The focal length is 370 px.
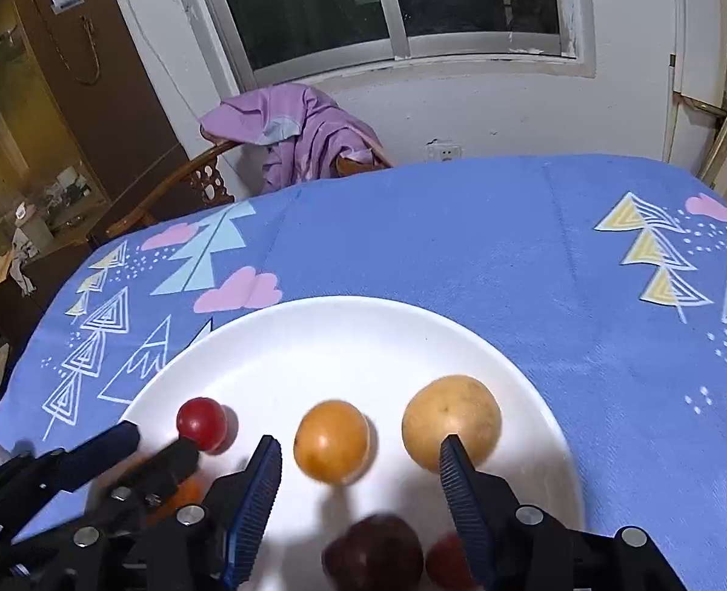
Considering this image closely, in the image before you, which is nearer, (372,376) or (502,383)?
(502,383)

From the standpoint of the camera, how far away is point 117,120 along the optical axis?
875 mm

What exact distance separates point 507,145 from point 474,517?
1204 millimetres

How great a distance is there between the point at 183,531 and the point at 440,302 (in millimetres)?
207

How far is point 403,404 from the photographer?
188mm

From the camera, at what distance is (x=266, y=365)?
0.216 meters

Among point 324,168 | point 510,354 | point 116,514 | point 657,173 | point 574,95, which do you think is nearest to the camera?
point 116,514

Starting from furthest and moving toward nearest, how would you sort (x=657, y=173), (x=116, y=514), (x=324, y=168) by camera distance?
(x=324, y=168), (x=657, y=173), (x=116, y=514)

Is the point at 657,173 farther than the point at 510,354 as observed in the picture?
Yes

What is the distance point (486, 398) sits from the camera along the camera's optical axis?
150mm

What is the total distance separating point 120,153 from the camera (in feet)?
2.967

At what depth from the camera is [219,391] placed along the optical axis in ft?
0.697

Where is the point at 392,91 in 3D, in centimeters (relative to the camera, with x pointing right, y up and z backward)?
(8.7, 61.9, -100.7)

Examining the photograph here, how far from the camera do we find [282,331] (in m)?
0.218

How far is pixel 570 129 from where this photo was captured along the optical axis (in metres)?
0.966

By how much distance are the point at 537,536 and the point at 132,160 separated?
1.268 m

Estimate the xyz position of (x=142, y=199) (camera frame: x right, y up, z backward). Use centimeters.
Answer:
(-66.8, 31.5, -97.3)

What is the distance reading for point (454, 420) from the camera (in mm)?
146

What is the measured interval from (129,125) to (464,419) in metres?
1.257

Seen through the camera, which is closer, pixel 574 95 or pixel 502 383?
pixel 502 383

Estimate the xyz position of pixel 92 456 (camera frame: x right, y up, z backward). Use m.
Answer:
(-0.132, -0.072, -0.133)

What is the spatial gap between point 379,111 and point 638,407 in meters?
1.103

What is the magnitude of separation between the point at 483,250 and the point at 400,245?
0.064 metres
